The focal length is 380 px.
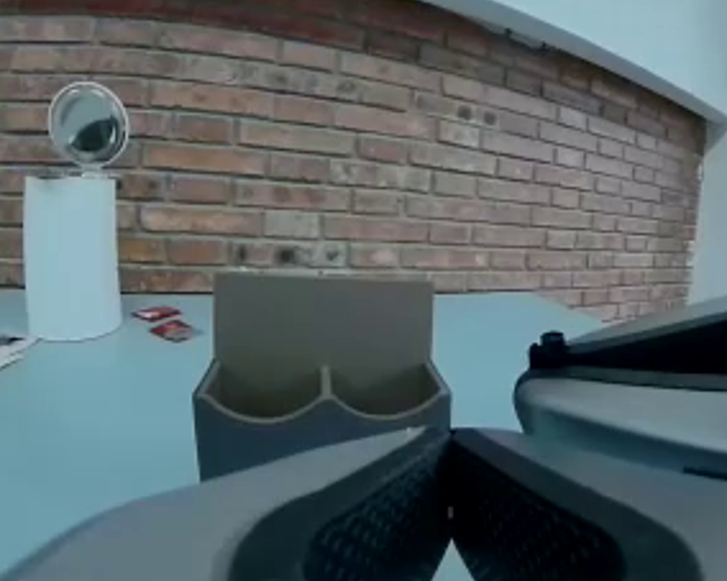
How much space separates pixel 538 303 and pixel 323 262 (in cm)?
49.0

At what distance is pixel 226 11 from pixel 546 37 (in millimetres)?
695

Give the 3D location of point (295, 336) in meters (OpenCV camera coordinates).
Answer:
(-0.046, 0.031, 0.265)

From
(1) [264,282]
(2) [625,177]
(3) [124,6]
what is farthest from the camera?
(2) [625,177]

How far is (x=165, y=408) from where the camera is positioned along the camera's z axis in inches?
14.32

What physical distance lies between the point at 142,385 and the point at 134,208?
16.00 inches

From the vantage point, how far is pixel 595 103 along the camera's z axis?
0.870 metres

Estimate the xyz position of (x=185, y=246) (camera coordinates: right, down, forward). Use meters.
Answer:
(-0.333, -0.076, 0.710)

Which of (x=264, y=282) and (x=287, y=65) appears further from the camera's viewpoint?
(x=287, y=65)

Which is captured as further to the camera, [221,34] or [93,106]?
[221,34]

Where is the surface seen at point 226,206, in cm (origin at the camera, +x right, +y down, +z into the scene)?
(-25.8, -15.3, 71.1)

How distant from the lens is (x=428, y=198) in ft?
2.665

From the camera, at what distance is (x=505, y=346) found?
1.855 feet

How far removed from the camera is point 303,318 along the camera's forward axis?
0.265m

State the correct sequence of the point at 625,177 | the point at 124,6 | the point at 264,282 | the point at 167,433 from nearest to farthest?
the point at 264,282 → the point at 167,433 → the point at 124,6 → the point at 625,177

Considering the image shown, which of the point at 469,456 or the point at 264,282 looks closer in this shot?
the point at 469,456

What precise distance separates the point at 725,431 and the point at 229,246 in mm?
759

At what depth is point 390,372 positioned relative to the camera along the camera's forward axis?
0.274 m

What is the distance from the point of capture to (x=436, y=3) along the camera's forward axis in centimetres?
66.4

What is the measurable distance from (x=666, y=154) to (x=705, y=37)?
443mm

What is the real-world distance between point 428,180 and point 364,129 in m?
0.177

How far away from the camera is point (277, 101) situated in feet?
2.253

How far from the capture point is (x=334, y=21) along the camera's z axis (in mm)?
669
